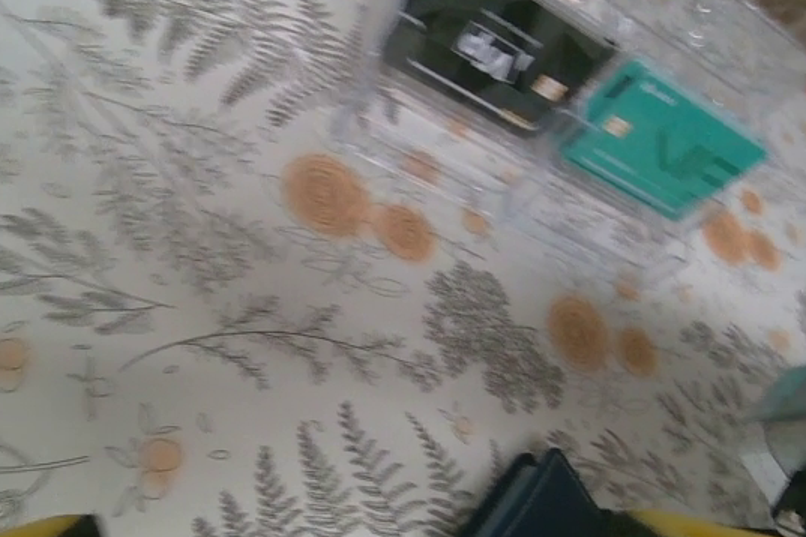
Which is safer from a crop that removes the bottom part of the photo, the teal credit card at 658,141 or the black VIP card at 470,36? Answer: the black VIP card
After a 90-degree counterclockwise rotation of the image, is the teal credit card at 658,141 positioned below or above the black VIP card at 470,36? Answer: above
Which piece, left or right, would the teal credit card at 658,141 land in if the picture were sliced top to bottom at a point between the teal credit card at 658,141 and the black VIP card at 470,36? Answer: right
